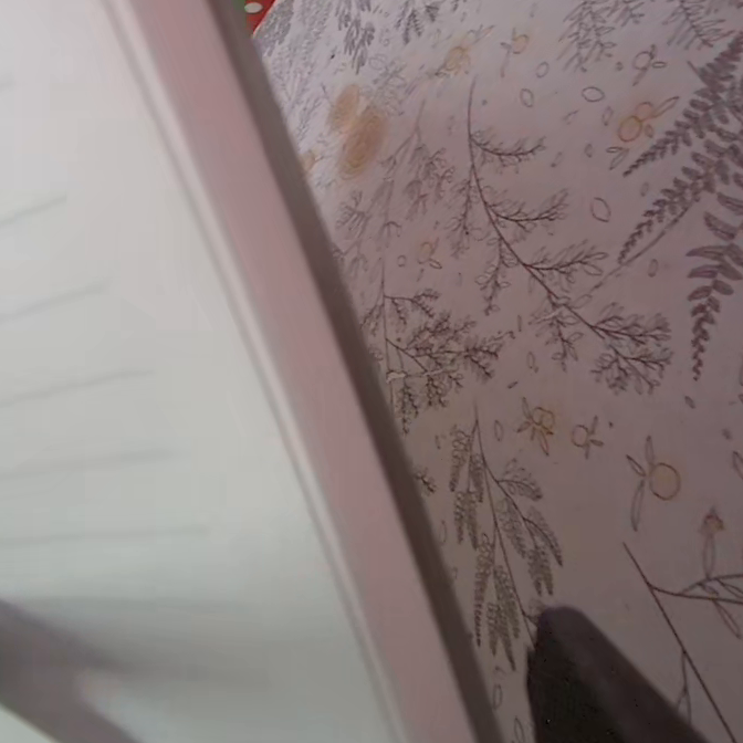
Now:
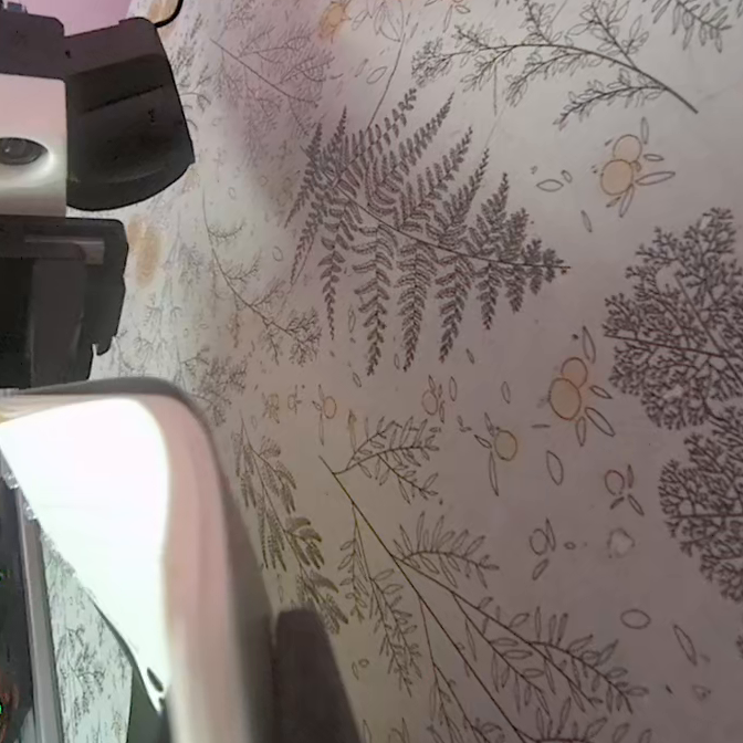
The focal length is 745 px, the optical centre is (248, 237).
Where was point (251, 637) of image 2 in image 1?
moved
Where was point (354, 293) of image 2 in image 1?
out of view
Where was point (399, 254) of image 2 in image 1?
out of view
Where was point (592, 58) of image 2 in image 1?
out of view
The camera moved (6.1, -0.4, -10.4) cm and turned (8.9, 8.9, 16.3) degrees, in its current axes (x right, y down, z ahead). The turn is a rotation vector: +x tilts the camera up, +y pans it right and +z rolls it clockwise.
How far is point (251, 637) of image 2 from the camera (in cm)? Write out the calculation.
Match in image 1: it moved, so can't triangulate
Depth ≈ 8.2 cm
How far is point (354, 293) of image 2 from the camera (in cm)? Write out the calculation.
Match in image 1: out of view, so can't triangulate
Depth ≈ 30.1 cm
